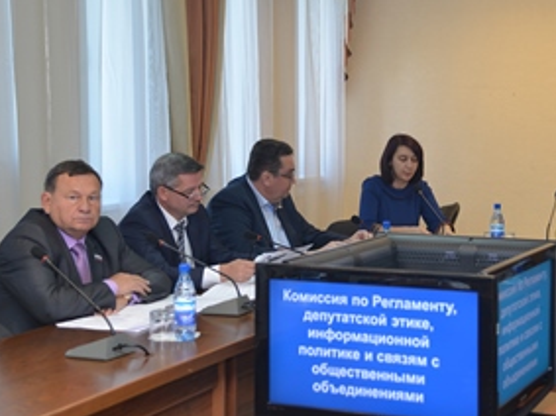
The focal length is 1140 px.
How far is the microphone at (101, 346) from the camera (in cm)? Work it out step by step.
Edge pixels: (33, 246), (149, 355)
Physical span across the line of sight ≈ 42.9 cm
Span in pixels = √((149 − 33)² + (355 − 246)²) = 159 px
Depth = focal length × physical span ÷ span in pixels = 1140 × 42.9 ÷ 159 = 307.6 cm
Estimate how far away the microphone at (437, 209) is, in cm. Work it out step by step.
Edge pixels: (420, 186), (448, 232)
Physical span across the line of sight ≈ 25.5 cm
Span in pixels = √((448 − 420)² + (232 − 186)²) = 54 px
Depth = focal length × physical span ÷ span in pixels = 1140 × 25.5 ÷ 54 = 538.3 cm
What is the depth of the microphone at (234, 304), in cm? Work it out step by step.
Edge pixels: (162, 239), (229, 316)
Physical span across the line of sight ≈ 33.0 cm
Span in pixels = √((229 − 162)² + (316 − 239)²) = 102 px
Depth = focal length × physical span ÷ span in pixels = 1140 × 33.0 ÷ 102 = 368.8 cm
